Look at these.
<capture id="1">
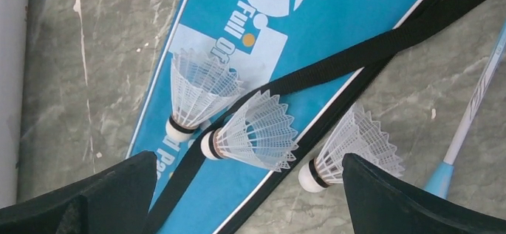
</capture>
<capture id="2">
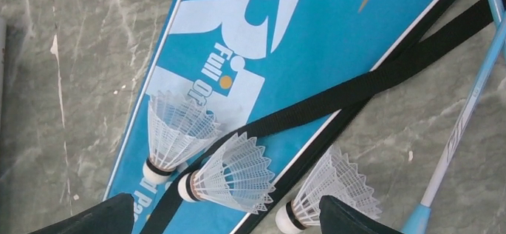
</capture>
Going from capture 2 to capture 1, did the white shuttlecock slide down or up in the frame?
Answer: up
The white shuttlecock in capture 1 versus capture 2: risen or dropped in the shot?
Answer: risen
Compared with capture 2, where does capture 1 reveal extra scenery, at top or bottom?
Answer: bottom
